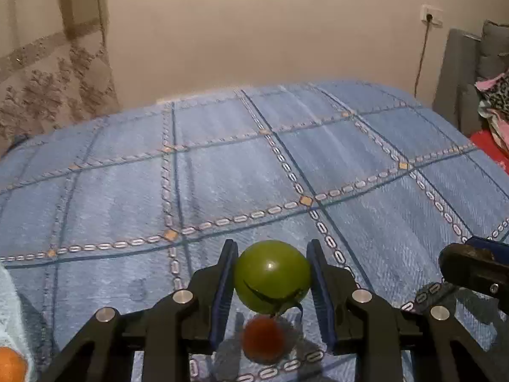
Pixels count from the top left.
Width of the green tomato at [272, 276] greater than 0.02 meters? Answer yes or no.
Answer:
Yes
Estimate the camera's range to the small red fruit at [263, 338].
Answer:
0.132 meters
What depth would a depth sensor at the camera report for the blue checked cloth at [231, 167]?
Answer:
0.280 meters
